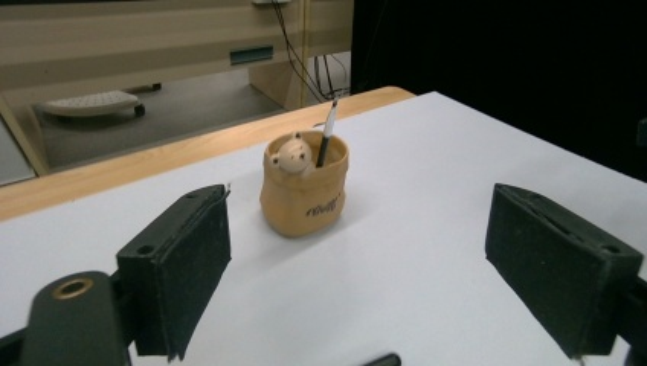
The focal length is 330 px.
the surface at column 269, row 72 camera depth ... 76.3 in
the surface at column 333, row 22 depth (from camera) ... 65.7 in
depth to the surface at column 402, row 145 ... 18.6 in
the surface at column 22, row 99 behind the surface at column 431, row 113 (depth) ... 21.2 in
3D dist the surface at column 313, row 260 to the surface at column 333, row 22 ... 64.2 in
